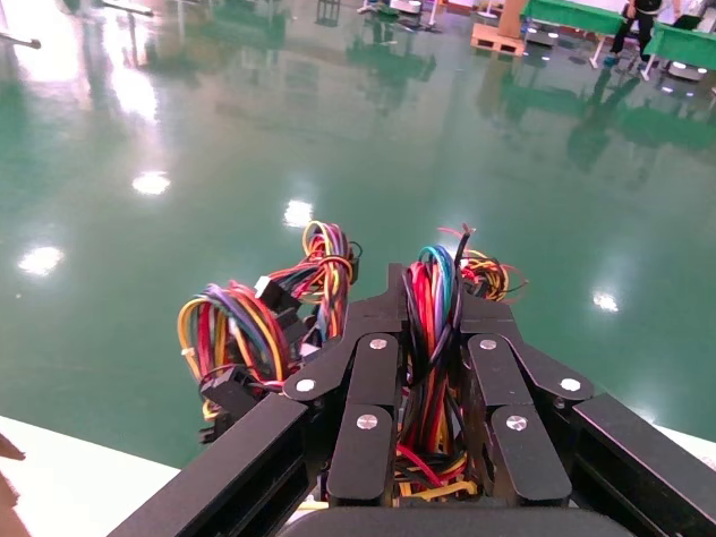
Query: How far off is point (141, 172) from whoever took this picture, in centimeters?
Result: 235
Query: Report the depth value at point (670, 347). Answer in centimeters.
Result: 190
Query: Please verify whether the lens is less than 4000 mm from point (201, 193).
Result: Yes.
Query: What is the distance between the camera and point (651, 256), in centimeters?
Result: 240
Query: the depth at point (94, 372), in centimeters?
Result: 147
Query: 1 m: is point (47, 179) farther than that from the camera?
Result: Yes.
